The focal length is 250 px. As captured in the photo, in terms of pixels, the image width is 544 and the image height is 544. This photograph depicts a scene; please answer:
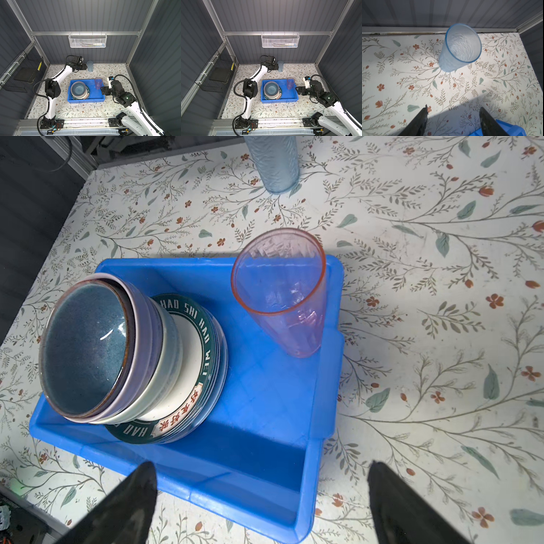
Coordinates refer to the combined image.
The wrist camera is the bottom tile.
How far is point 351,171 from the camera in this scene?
0.40m

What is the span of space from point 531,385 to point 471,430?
72 mm

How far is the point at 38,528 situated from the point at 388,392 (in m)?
0.53

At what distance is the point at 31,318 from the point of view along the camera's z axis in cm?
53.5

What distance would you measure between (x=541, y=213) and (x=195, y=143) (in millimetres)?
658

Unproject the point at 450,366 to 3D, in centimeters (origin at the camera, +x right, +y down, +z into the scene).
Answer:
(19.7, 2.8, 27.9)

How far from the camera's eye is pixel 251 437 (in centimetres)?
31.0

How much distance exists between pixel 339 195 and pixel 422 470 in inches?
14.71

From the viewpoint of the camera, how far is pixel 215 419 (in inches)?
13.02

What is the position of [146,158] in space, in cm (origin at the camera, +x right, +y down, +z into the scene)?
(-32.0, -43.4, 60.8)

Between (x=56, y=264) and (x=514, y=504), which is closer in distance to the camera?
(x=514, y=504)

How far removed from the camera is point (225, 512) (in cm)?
20.8

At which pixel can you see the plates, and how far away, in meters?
[209,357], 0.318 meters

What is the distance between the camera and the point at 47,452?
0.41m

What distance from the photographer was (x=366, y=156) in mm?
404

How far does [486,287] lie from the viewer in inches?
11.54

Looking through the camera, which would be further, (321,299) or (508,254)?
(508,254)

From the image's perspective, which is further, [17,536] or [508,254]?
[17,536]
